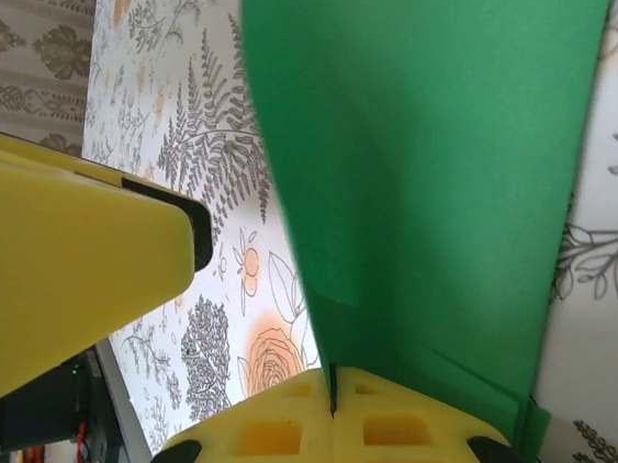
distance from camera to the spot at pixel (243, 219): 16.5 cm
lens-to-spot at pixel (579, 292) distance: 6.6 cm
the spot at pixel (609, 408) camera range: 6.2 cm
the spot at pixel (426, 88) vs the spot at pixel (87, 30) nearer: the spot at pixel (426, 88)
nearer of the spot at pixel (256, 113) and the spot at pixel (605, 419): the spot at pixel (605, 419)
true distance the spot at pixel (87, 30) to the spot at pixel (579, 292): 67.8 cm
